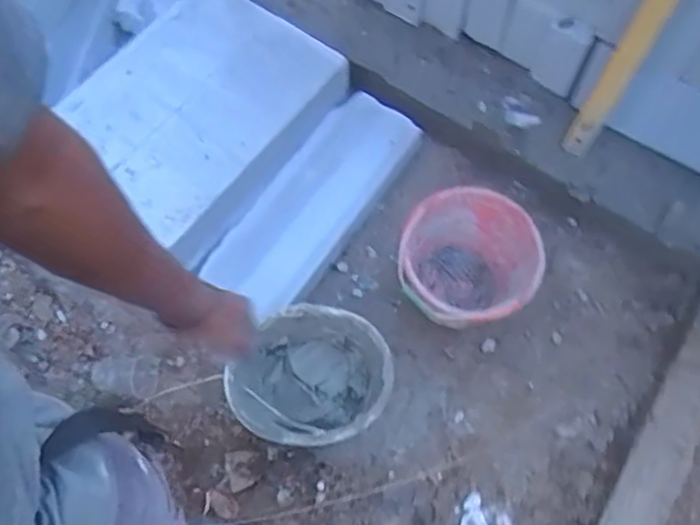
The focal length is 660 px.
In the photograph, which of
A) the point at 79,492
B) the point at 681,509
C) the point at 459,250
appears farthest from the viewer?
the point at 459,250

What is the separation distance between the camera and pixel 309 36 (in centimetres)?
140.2

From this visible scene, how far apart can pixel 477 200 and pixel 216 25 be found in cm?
66.9

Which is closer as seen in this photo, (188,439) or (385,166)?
(188,439)

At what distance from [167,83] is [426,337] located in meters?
0.745

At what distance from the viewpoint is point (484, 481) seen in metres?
1.249

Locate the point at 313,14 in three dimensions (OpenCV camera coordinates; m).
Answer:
(-0.087, -0.591, 1.584)

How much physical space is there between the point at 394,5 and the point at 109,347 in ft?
3.225

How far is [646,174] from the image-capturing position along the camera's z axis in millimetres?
1427

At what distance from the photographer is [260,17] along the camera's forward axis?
1416mm

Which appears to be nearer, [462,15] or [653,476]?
[653,476]

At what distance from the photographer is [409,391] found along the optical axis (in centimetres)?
131.3

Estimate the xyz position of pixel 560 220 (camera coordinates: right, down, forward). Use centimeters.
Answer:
(47.9, -9.6, 148.2)

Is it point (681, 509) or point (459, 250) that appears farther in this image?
point (459, 250)

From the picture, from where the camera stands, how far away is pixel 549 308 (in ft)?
4.544

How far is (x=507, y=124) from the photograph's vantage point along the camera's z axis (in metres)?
1.448

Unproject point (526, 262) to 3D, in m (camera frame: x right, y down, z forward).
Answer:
(0.363, -0.001, 1.341)

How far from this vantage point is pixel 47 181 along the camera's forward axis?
43.3 centimetres

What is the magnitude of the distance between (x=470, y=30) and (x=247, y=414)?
0.978m

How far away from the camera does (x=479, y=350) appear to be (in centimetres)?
135.2

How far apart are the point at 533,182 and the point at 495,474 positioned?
642mm

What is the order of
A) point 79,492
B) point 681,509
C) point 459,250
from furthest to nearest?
point 459,250 → point 681,509 → point 79,492

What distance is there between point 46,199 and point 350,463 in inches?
37.93
